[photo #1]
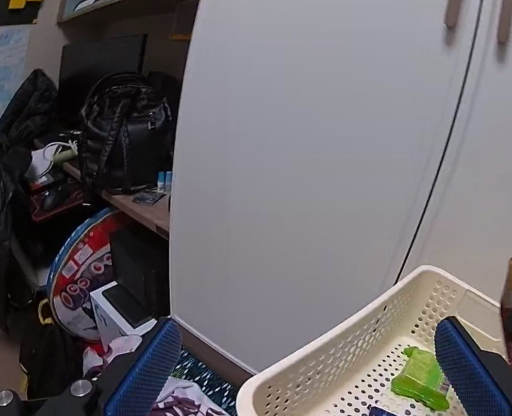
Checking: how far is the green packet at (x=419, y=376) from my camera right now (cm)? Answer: 26.6
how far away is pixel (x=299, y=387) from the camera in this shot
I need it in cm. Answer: 21.2
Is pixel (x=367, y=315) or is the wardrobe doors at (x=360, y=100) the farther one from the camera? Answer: wardrobe doors at (x=360, y=100)
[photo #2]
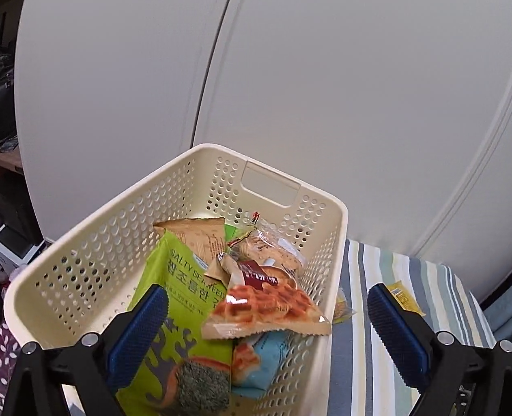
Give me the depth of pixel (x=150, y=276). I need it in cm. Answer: 15.1
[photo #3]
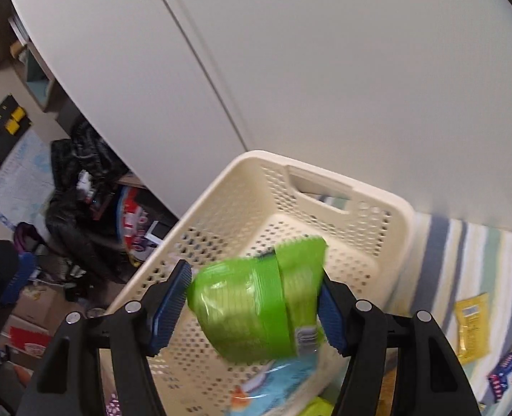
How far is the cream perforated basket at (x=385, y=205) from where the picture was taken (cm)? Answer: 15.2
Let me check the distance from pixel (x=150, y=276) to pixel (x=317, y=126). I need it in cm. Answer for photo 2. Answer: 27.0
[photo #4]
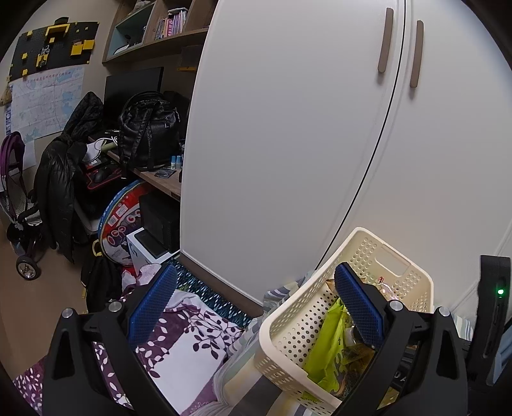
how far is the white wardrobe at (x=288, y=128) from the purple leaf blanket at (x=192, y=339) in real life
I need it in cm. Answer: 65.7
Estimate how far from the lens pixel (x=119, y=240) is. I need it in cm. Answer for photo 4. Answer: 76.8
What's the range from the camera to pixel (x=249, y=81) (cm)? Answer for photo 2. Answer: 28.9
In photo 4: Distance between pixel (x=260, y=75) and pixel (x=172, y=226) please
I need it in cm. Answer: 56.7
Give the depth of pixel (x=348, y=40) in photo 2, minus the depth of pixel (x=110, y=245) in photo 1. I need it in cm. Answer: -60.7
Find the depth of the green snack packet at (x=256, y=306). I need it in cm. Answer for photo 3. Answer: 9.6
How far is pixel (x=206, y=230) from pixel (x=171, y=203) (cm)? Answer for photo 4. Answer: 23.0
